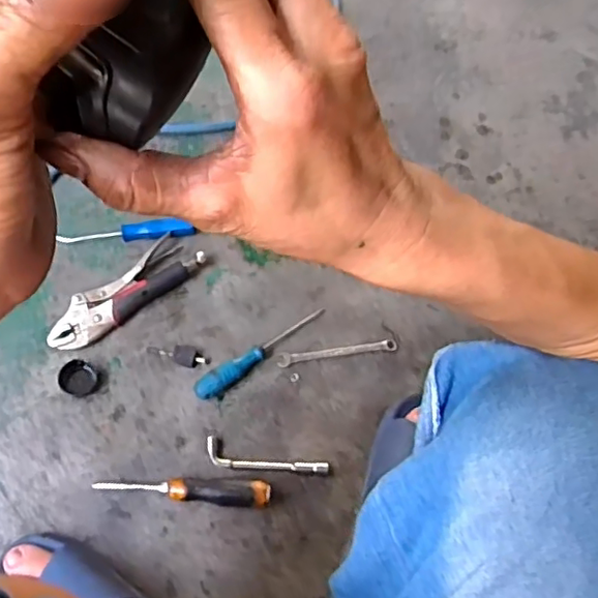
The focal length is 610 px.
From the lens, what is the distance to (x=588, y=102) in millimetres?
1014

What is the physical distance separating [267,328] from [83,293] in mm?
237

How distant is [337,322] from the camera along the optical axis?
819 millimetres

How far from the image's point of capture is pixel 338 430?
29.33 inches

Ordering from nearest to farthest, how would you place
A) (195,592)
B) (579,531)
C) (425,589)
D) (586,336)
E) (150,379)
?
1. (579,531)
2. (586,336)
3. (425,589)
4. (195,592)
5. (150,379)

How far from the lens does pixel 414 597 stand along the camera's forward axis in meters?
0.319

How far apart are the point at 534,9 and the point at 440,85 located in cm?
28.8

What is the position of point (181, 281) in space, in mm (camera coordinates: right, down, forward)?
(-155, -23, 809)

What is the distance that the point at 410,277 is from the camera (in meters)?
0.258

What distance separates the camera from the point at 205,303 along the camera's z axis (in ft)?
2.650

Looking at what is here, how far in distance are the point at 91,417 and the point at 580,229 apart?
739 millimetres

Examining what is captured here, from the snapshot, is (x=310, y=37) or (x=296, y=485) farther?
(x=296, y=485)

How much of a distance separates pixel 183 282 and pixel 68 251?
0.153m

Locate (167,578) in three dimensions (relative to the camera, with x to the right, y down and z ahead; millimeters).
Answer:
(-142, 301, 660)

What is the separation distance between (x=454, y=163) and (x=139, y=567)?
702 millimetres

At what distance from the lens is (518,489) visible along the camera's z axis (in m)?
0.263

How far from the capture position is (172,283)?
0.802 meters

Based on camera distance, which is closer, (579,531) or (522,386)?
(579,531)

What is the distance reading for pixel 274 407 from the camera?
0.759m

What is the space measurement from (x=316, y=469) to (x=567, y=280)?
495 mm

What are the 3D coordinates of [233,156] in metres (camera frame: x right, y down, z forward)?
(-0.023, -0.050, 0.215)

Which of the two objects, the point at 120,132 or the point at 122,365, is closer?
the point at 120,132

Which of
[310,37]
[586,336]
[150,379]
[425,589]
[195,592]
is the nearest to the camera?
[310,37]
